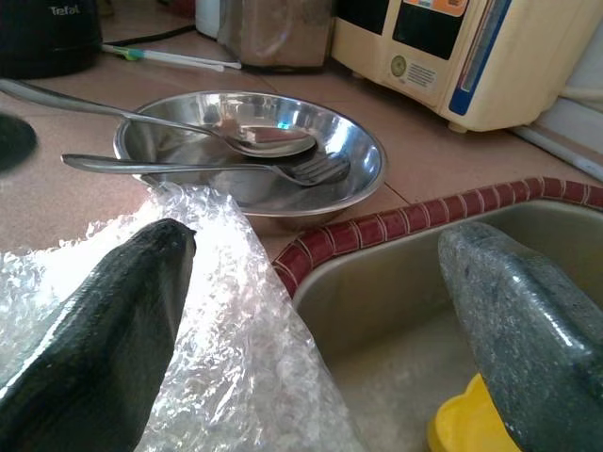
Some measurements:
Could you estimate how far the fork at (x=282, y=169) is from the camera, in centimetres? Leave out the unit. -> 26.2
What's the as-the-crow-flies distance from the fork at (x=282, y=169) to the surface at (x=553, y=306), in centimetres? Leave out the unit. -> 21.3
depth of the surface at (x=235, y=57)
(in centimetres) Leave out the unit. -> 43.9
what is distance of the surface at (x=456, y=211) to the camera
(in centimetres) Leave out the unit. -> 26.9
distance from the spoon at (x=248, y=140) to the surface at (x=235, y=57), in centimetres? Leave out the unit. -> 21.7
